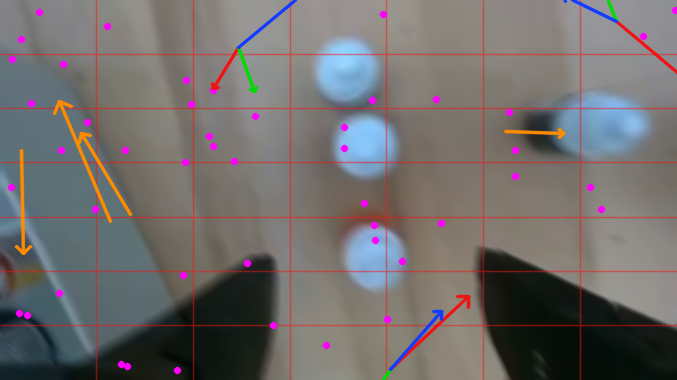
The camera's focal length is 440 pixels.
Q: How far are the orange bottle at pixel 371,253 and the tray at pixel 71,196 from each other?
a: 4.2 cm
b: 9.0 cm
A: b
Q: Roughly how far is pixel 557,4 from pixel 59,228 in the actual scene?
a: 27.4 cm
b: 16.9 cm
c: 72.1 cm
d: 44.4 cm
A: b
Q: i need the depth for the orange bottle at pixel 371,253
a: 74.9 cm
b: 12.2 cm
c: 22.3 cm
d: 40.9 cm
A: b
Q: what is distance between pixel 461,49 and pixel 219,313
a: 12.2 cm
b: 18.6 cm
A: a
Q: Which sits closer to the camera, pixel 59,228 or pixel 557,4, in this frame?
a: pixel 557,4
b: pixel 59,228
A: b
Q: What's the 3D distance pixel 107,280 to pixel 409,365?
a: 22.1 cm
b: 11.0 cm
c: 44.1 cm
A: b
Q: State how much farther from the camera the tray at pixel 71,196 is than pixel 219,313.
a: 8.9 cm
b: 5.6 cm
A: b
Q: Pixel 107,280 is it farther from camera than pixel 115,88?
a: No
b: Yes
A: a
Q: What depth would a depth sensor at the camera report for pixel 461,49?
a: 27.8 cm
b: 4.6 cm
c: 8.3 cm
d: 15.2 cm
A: d
